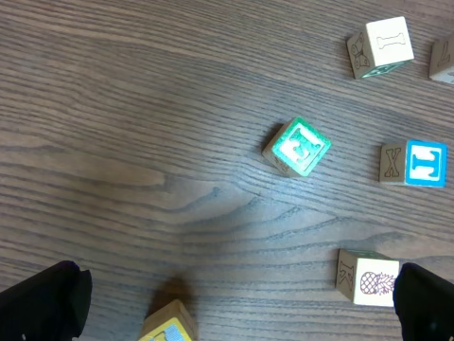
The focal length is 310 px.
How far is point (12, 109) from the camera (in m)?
0.214
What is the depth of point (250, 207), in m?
0.228
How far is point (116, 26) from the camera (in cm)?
22.4
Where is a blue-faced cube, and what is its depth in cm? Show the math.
Position in the image: (412, 159)
Endpoints: (411, 185), (415, 141)
Apparent size = sqrt((415 - 411)^2 + (185 - 141)^2) = 44 px
Real size ≈ 3.1 cm
Distance from the camera = focal length * real size / apparent size = 310 * 3.1 / 44 = 21.8 cm
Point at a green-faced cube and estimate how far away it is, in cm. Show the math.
Position in the image: (297, 148)
Endpoints: (280, 169), (313, 128)
Apparent size = sqrt((313 - 280)^2 + (169 - 128)^2) = 53 px
Real size ≈ 3.5 cm
Distance from the camera = focal length * real size / apparent size = 310 * 3.5 / 53 = 20.5 cm
